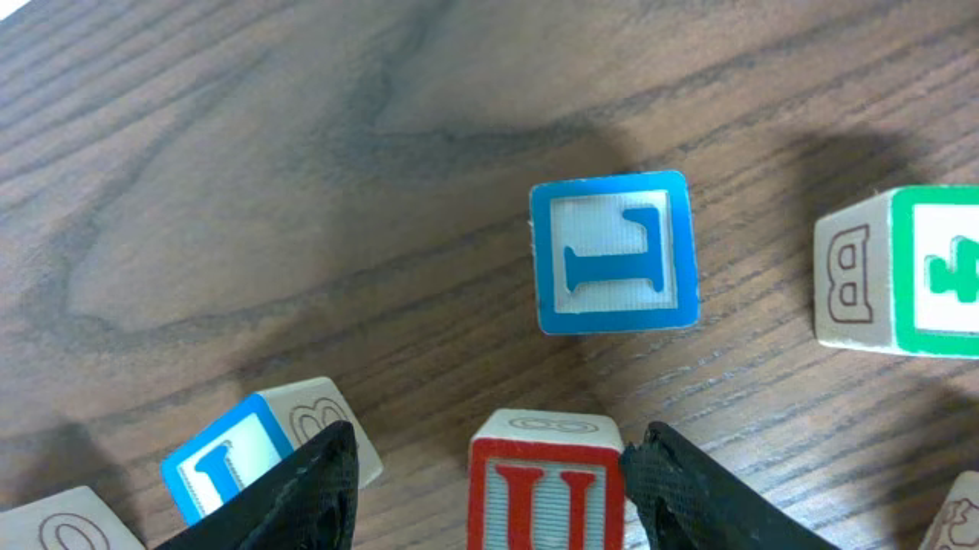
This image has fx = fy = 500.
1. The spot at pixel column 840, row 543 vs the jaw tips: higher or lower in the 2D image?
lower
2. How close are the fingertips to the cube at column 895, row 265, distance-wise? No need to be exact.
3in
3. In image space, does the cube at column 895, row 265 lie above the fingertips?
yes
